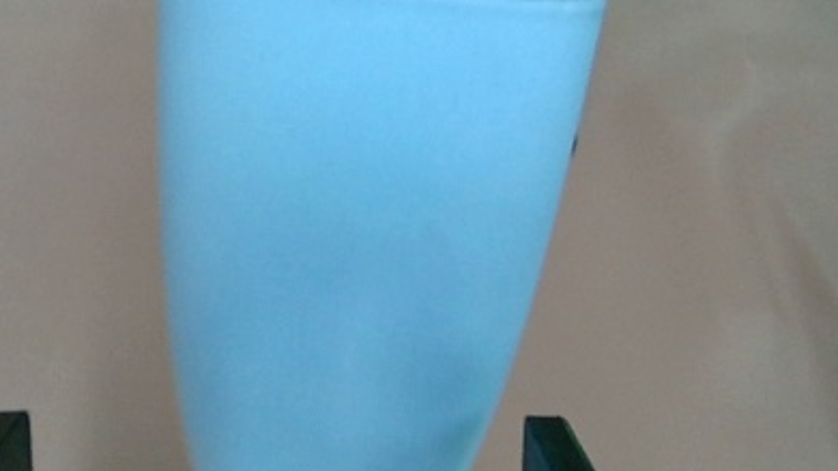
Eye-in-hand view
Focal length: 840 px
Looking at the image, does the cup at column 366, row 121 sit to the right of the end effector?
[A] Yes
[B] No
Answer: A
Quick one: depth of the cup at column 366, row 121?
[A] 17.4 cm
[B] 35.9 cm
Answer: A
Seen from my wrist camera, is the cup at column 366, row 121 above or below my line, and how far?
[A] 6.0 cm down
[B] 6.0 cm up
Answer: B
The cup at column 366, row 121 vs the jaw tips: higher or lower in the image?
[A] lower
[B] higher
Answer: B
